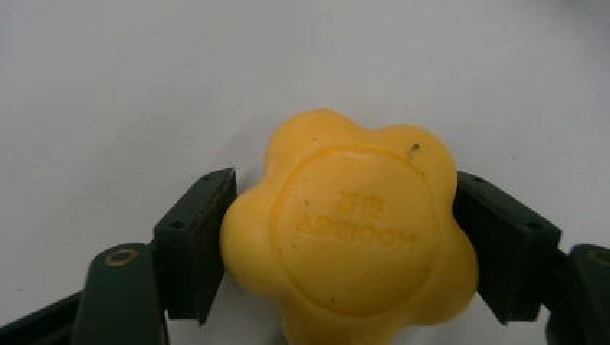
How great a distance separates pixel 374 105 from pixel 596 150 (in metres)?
0.082

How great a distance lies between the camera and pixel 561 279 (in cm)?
6.2

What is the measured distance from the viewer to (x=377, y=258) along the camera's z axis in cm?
6.3

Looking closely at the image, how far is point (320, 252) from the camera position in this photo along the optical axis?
0.062 meters

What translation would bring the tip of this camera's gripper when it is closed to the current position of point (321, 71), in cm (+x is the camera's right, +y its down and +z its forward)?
(-0.3, -4.6, 0.4)

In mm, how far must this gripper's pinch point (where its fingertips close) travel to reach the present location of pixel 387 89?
44

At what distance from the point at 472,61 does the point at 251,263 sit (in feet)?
0.369

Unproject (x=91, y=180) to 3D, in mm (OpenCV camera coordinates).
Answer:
(-74, 3, 108)

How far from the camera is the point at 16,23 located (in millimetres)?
121

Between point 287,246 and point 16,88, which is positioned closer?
point 287,246

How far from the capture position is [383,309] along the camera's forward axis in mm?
62

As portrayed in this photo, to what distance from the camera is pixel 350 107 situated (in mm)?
115

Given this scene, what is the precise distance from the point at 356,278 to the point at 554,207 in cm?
9.0

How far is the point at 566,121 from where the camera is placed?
115 mm

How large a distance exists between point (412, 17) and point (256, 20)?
0.062 meters

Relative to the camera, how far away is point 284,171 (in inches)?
2.63

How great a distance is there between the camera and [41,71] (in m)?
0.117

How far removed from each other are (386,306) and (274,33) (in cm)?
10.4

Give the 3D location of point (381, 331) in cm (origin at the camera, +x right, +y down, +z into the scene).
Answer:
(1.5, 3.2, 6.3)

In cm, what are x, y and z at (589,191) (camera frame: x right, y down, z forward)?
(10.0, 0.7, 11.0)

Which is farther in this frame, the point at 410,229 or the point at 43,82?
the point at 43,82

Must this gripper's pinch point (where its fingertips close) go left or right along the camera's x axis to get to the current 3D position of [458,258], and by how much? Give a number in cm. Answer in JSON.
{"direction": "right", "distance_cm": 2.4}

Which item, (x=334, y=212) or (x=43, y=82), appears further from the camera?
(x=43, y=82)

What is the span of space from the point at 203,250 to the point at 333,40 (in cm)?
9.2

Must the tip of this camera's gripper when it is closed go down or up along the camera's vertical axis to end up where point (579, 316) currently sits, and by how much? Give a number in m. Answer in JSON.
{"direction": "down", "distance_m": 0.018}
